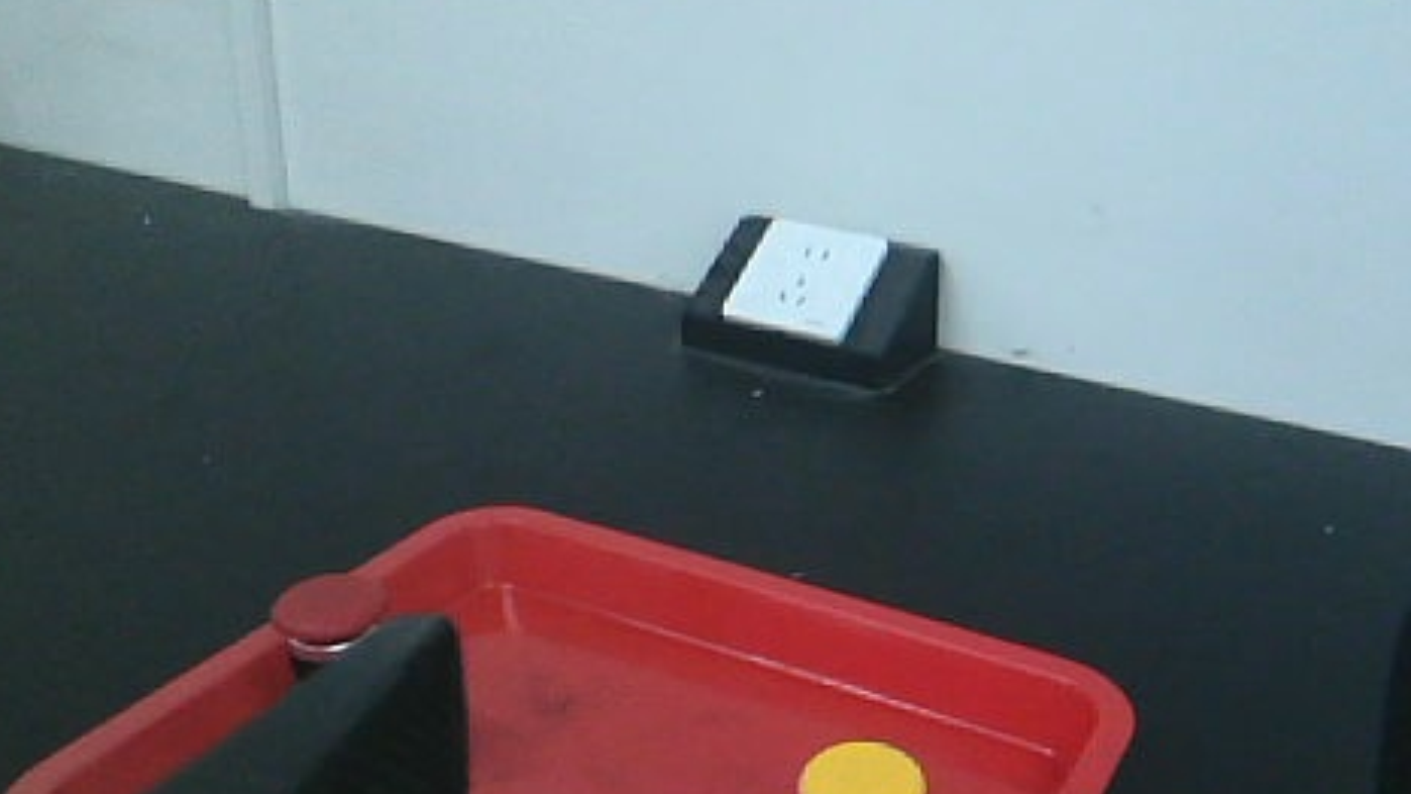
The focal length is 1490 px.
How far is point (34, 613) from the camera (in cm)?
65.7
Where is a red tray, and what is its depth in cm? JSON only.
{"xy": [658, 689], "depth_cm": 62.4}
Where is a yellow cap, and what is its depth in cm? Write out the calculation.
Pixel: (864, 789)
Edge pixels: (800, 787), (925, 787)
Size in pixels = 925 - 800 = 125 px
Actual size ≈ 3.8 cm
Depth = focal length * actual size / size in pixels = 1490 * 3.8 / 125 = 45.3 cm
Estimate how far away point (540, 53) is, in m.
1.06
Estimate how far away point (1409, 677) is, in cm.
11.5
